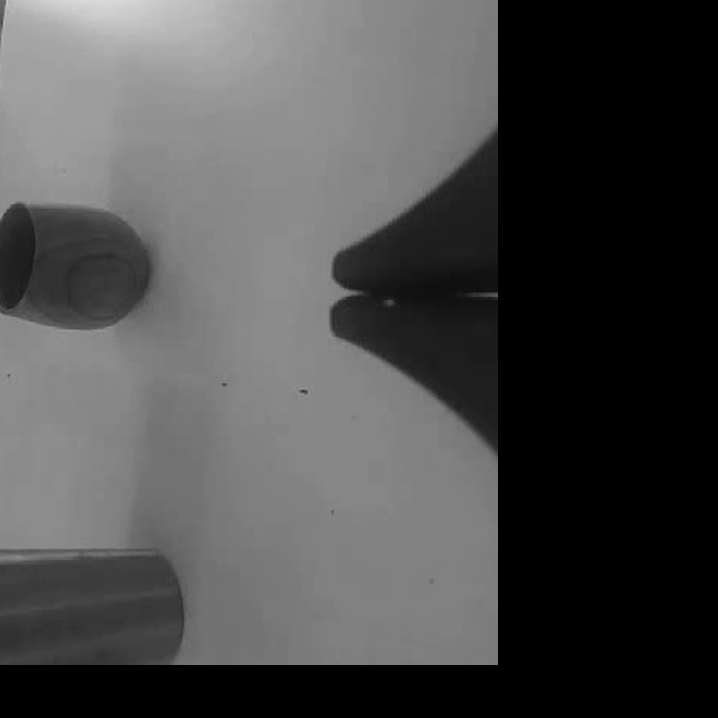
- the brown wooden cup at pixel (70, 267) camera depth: 411 millimeters
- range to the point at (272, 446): 363 millimeters
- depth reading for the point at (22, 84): 664 millimeters
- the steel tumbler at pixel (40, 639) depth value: 337 millimeters
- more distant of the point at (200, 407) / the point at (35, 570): the point at (200, 407)
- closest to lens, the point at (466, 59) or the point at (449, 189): the point at (449, 189)
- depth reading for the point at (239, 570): 375 millimeters
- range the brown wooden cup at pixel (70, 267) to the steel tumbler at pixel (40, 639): 185 millimeters
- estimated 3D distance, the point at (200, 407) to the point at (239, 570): 85 millimeters
